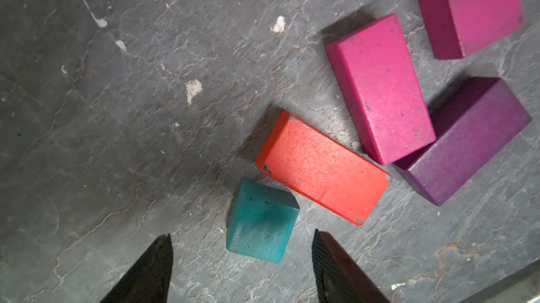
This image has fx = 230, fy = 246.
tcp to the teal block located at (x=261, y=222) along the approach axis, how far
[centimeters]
The teal block located at (x=261, y=222): 1.8 centimeters.
